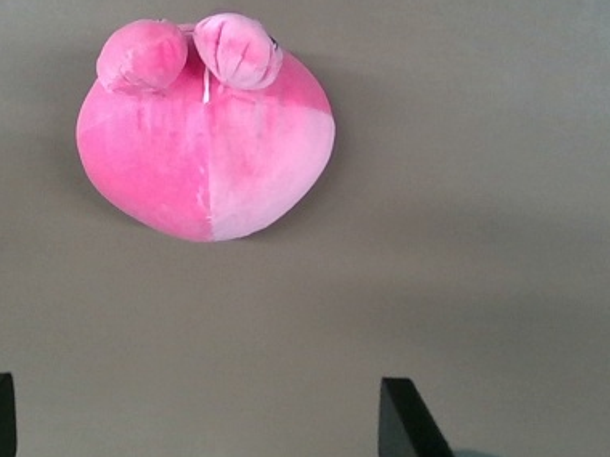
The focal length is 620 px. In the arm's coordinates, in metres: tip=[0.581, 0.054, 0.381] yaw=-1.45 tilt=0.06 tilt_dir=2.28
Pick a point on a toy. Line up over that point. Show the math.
Toy: at (206, 125)
Where the gripper would land: (243, 198)
Offset right in the picture ≈ -0.022 m
Offset up in the picture ≈ 0.051 m
Picture right, in the arm's axes = (cos(yaw), sin(yaw)) = (cos(-1.45), sin(-1.45)) = (0.121, -0.993)
Picture up, in the arm's axes = (-sin(yaw), cos(yaw)) = (0.993, 0.121)
Move = offset right × picture right + offset up × picture up = -0.022 × (0.121, -0.993) + 0.051 × (0.993, 0.121) = (0.048, 0.028) m
New position = tip + move = (0.581, 0.054) + (0.048, 0.028) = (0.629, 0.082) m
Distance to move = √(0.048² + 0.028²) = 0.056 m
Lined up before moving (within 0.02 m)? 0.056 ≥ 0.02, so no
